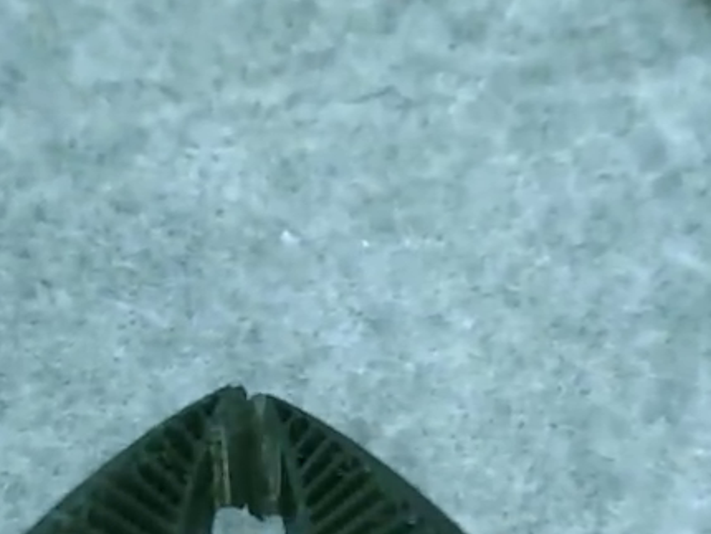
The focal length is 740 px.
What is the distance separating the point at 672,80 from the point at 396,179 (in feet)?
0.15

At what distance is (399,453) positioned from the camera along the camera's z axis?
0.13m

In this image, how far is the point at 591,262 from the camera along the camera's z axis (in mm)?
125

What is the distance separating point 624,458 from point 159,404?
0.266 ft

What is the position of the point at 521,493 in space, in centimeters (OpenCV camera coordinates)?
(2.9, 4.0, 13.3)

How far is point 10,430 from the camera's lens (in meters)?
0.13

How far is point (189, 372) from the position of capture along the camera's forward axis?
127mm

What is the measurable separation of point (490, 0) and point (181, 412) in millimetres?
79

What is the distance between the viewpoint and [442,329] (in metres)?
0.13

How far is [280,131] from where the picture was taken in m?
0.12

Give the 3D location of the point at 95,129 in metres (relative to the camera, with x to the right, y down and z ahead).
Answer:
(-0.042, -0.022, 0.118)

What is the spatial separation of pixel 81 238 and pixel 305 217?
0.122ft

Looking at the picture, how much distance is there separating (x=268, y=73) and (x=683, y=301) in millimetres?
77

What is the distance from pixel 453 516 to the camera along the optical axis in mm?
134

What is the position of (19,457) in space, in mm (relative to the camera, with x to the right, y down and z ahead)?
(-60, 34, 129)

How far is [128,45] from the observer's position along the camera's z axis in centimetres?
11.5

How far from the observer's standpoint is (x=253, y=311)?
0.12 metres

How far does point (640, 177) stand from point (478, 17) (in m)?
0.04
